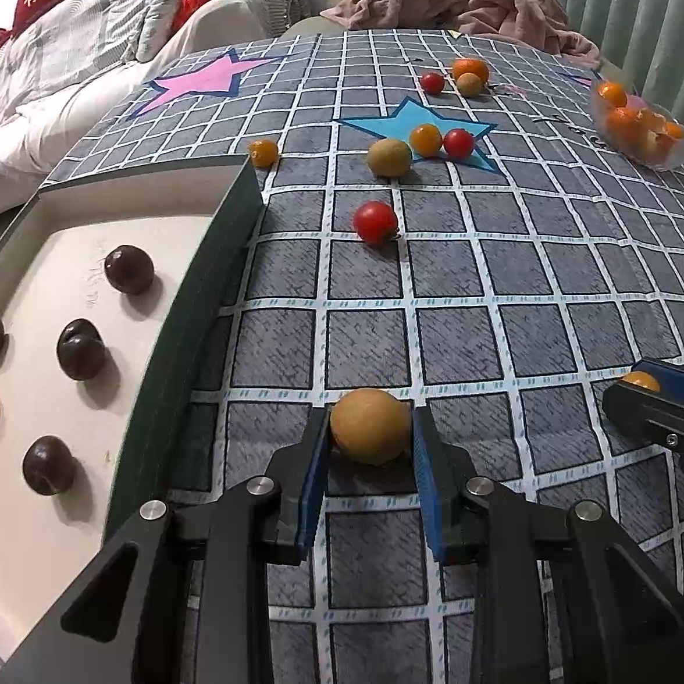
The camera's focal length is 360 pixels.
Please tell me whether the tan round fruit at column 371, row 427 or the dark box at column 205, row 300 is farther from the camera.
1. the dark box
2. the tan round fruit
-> 1.
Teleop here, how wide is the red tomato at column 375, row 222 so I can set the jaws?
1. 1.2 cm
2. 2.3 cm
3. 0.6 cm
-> 2.
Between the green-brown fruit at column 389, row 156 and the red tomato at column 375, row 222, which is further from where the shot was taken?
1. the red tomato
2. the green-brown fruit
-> 2.
